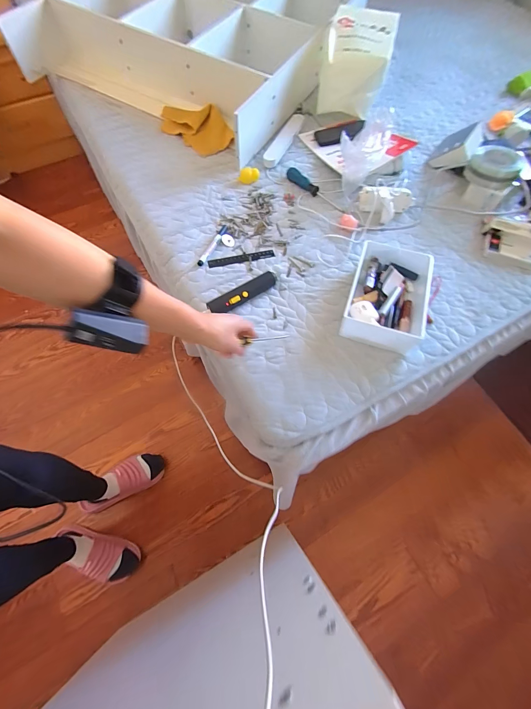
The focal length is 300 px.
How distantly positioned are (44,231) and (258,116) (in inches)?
34.02

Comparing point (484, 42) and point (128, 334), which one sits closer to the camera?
point (128, 334)

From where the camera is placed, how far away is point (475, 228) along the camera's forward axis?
2.453 feet

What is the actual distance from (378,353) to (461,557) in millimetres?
728

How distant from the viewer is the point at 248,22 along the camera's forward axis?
0.939 meters

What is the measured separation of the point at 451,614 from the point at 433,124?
1435 mm

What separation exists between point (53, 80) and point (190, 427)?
1.238m

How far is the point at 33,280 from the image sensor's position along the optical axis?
254 mm

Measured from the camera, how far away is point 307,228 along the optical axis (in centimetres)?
75.9

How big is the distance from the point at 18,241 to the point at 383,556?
1030 mm

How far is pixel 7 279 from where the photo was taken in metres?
0.245

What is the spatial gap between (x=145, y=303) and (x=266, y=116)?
844 mm

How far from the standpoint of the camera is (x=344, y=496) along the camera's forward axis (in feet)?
2.981

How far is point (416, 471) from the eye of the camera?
934 millimetres

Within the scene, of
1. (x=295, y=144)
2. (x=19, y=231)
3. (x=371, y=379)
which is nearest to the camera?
(x=19, y=231)

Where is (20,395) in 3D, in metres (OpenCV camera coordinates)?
(-0.820, 0.137, 1.008)

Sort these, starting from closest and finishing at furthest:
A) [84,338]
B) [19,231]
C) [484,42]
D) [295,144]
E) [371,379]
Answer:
[19,231] < [84,338] < [371,379] < [295,144] < [484,42]

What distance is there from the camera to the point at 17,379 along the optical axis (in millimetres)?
1033

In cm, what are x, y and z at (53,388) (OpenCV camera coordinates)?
(-72.0, 11.5, 102.5)

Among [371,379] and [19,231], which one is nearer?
[19,231]

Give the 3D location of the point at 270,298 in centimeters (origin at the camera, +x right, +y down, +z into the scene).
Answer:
(1.1, -12.0, 65.3)

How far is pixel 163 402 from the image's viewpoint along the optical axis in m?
1.009
